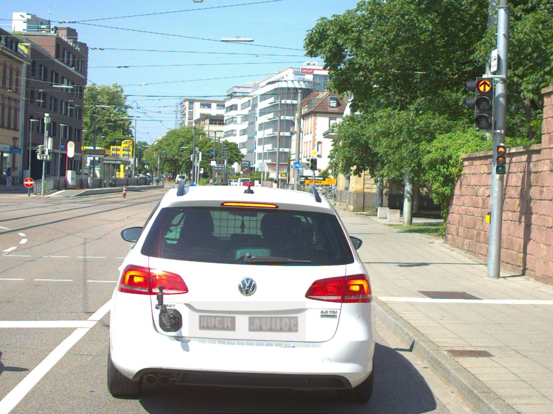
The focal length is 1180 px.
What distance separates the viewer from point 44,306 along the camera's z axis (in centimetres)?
1308

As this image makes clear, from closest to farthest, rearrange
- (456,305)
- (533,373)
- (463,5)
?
1. (533,373)
2. (456,305)
3. (463,5)

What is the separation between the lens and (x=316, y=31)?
32.0 m

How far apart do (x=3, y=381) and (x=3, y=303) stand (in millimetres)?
4970

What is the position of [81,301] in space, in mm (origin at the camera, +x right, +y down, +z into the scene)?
(-2262, 1091, 13715)

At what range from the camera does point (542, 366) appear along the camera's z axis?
9166 mm

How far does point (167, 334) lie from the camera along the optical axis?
7171 mm

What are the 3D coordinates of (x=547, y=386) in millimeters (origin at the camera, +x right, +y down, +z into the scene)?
(1881, 1239, 8219)

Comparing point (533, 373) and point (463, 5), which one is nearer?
point (533, 373)

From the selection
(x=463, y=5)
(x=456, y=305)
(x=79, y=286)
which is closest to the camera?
(x=456, y=305)

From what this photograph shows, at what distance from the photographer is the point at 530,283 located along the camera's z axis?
1771 centimetres

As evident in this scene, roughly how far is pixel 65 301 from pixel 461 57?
20890 millimetres

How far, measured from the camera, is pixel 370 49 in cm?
3041

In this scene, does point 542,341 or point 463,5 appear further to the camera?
point 463,5

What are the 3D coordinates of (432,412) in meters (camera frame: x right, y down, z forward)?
(1.05, 1.37, 7.94)

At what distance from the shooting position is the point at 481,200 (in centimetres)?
2434

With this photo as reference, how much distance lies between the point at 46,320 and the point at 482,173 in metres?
14.2

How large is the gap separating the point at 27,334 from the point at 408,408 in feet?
14.1

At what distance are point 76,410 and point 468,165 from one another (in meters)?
18.6

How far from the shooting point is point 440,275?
19.4 metres

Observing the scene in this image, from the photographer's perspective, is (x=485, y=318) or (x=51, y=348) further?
(x=485, y=318)

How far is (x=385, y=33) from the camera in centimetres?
2978

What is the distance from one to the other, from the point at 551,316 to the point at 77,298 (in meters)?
5.46
